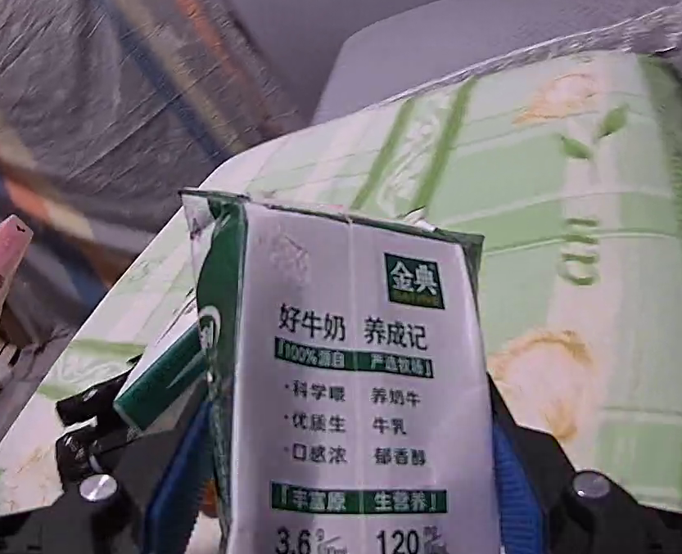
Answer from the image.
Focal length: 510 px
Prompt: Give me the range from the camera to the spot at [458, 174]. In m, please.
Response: 0.451 meters

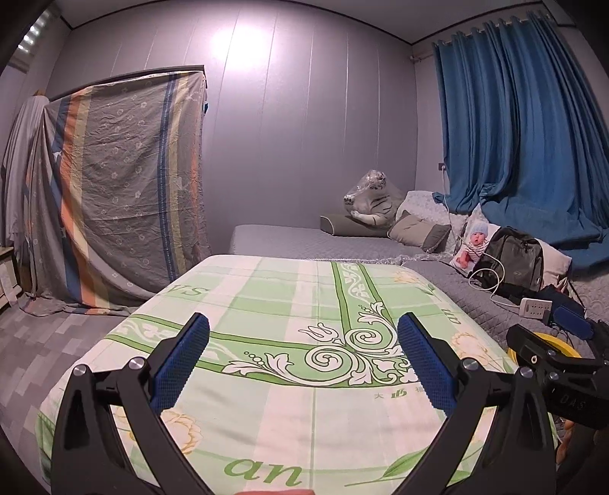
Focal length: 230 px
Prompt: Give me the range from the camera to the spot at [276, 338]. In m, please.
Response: 0.357 meters

